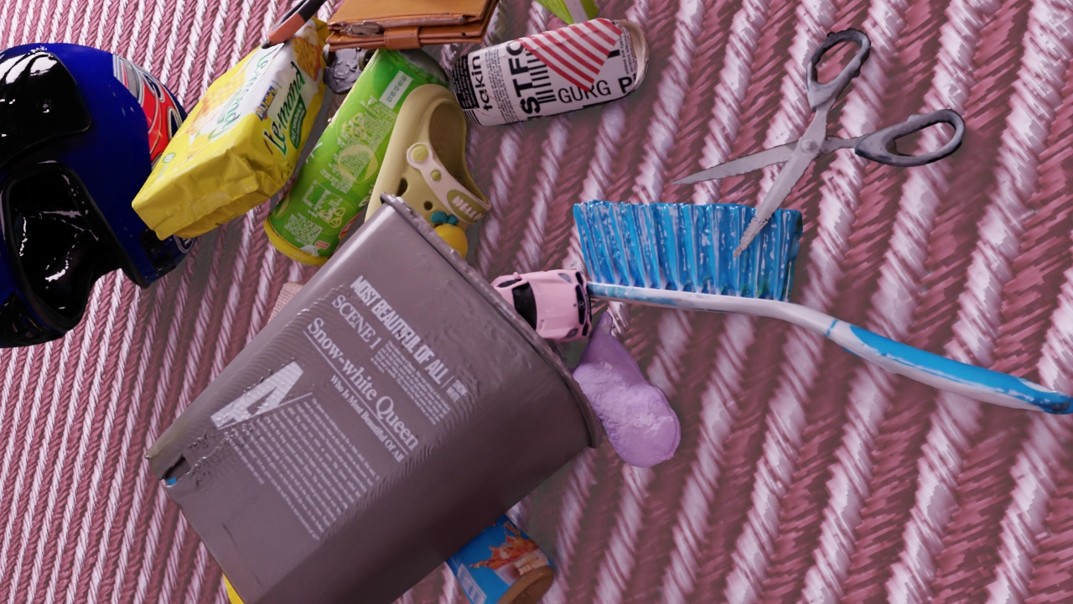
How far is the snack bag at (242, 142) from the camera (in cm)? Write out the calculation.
Edge pixels: (319, 19), (165, 239)
Physical size across the view: about 26.2 cm
Size in the image = sqrt((319 - 165)^2 + (239 - 19)^2) = 269 px
Focal length: about 770 px
Depth = focal length * physical size / size in the image = 770 * 26.2 / 269 = 75.0 cm
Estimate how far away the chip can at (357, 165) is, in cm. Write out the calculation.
Edge pixels: (423, 50), (285, 255)
Physical size across the view: about 22.7 cm
Size in the image = sqrt((423 - 285)^2 + (255 - 50)^2) = 247 px
Depth = focal length * physical size / size in the image = 770 * 22.7 / 247 = 70.8 cm
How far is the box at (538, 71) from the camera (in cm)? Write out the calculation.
Edge pixels: (456, 97), (647, 47)
Physical size across the view: about 15.9 cm
Size in the image = sqrt((647 - 456)^2 + (97 - 47)^2) = 197 px
Depth = focal length * physical size / size in the image = 770 * 15.9 / 197 = 62.1 cm
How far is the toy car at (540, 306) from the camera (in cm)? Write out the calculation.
Edge pixels: (491, 285), (586, 285)
Physical size across the view: about 7.2 cm
Size in the image = 586 - 491 = 95 px
Depth = focal length * physical size / size in the image = 770 * 7.2 / 95 = 58.4 cm
